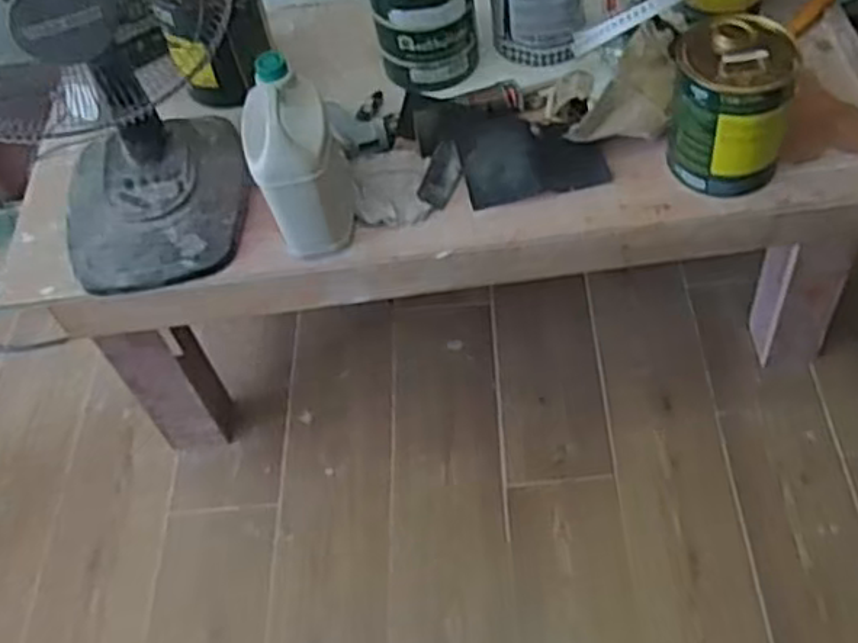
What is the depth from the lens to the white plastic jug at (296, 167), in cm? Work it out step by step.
Edge pixels: (258, 58), (336, 252)
Physical span across the view ≈ 28.1 cm
Span in the image = sqrt((336 - 258)^2 + (252 - 58)^2) = 209 px
Focal length ≈ 900 px
Depth = focal length * physical span / span in the image = 900 * 28.1 / 209 = 121.0 cm
